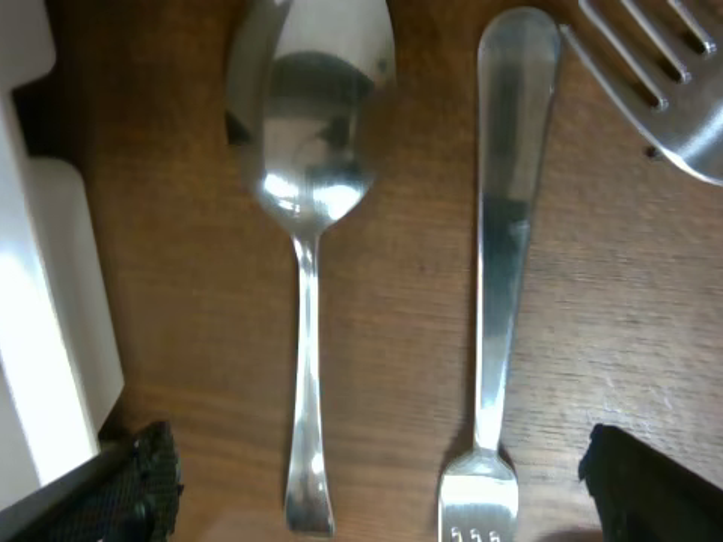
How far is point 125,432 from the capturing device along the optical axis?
0.611 feet

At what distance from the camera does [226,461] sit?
0.182 metres

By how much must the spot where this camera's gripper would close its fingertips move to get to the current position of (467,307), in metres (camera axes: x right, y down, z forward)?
(0.027, -0.024, 0.047)

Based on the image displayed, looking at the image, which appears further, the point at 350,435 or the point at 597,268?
the point at 350,435

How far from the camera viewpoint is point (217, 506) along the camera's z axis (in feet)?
0.632

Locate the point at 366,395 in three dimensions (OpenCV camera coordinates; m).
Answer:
(0.002, 0.041, 0.160)

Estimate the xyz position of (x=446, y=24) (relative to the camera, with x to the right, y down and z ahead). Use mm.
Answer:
(20, -59, 115)

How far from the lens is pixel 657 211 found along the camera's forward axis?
122 millimetres

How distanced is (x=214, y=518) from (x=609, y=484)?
0.535ft

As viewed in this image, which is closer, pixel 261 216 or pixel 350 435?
pixel 261 216

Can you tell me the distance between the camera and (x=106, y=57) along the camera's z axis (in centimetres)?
13.4

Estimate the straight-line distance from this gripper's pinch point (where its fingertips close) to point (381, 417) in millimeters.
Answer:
69

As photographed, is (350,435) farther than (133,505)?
Yes

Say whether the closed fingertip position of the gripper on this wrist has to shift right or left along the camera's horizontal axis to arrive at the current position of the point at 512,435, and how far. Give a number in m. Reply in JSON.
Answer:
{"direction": "right", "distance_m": 0.045}

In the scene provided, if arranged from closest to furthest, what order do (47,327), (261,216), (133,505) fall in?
(133,505) < (47,327) < (261,216)

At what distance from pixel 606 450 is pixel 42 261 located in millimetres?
118

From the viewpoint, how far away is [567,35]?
111mm

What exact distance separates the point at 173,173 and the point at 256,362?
6.5 centimetres

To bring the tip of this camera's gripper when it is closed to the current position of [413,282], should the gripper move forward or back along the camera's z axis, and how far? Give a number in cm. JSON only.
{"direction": "forward", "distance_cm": 4.7}

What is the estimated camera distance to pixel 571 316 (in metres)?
0.137

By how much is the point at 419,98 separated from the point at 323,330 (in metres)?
0.074

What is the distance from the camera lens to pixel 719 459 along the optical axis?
146 millimetres

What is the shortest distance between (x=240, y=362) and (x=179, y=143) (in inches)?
2.81

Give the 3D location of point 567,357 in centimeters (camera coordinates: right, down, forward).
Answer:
(6.1, 2.6, 14.2)

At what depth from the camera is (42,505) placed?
0.209 ft

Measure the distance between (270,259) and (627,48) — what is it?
0.108 m

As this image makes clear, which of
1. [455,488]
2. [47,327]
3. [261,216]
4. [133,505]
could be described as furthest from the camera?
[455,488]
